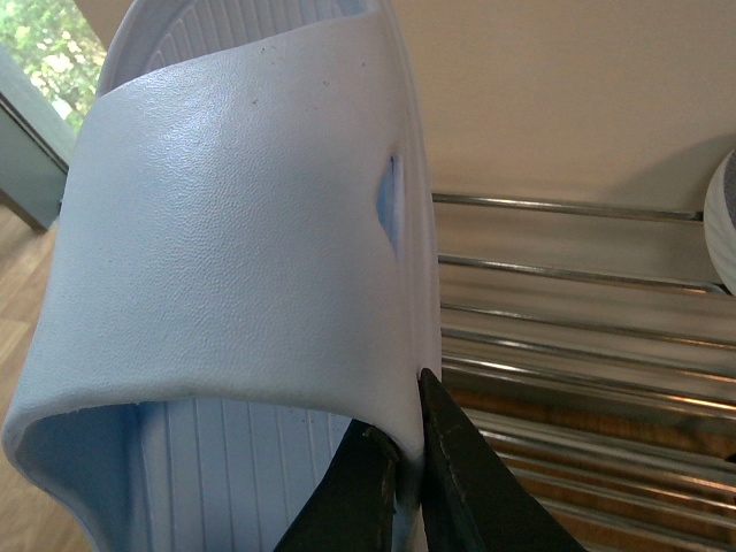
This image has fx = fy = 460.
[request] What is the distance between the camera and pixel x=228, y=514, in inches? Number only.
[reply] 5.0
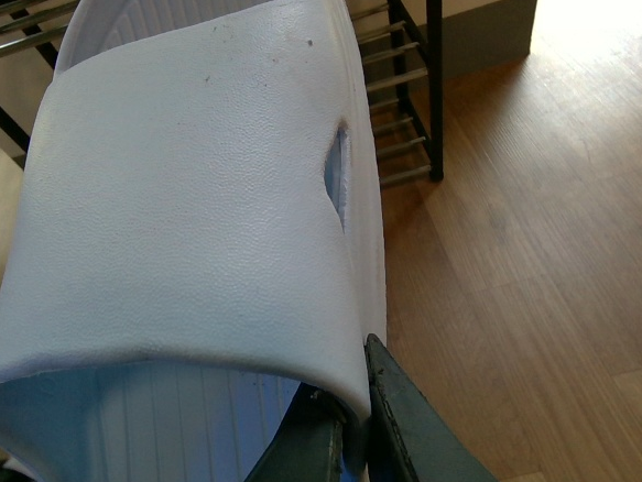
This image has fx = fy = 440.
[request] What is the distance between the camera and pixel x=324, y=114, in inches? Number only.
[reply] 3.7
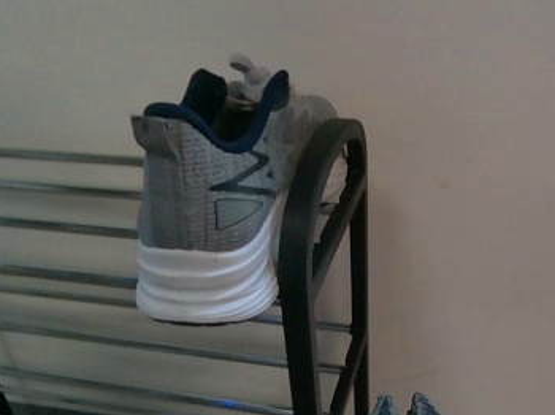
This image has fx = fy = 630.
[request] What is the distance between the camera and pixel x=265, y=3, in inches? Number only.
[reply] 20.9
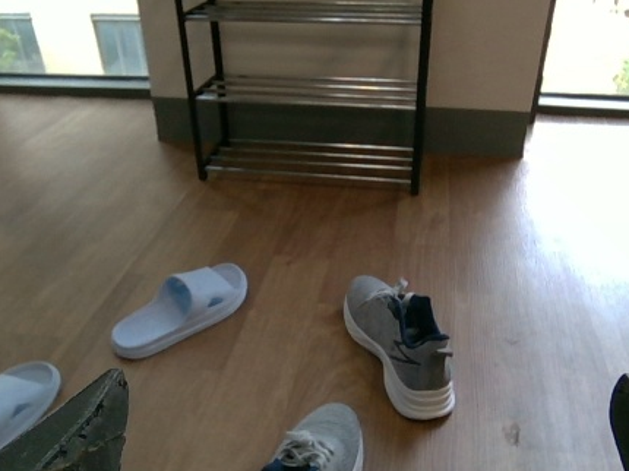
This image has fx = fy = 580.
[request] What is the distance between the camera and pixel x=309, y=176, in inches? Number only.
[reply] 54.5
